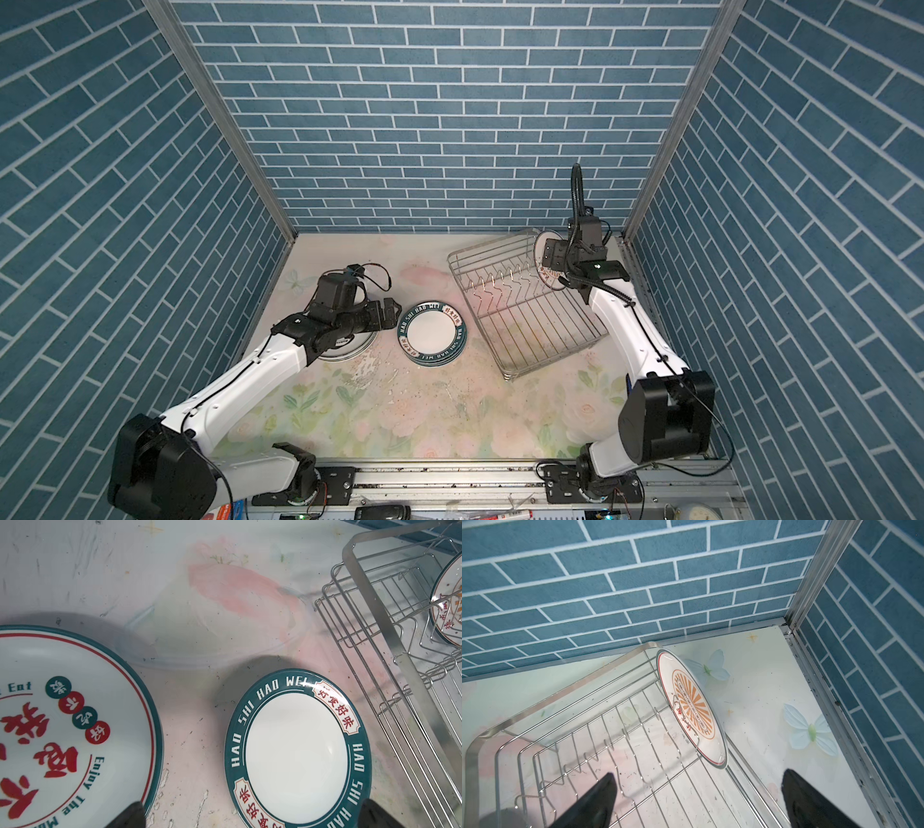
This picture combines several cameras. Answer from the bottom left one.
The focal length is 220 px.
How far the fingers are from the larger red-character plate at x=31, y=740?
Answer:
19.3 centimetres.
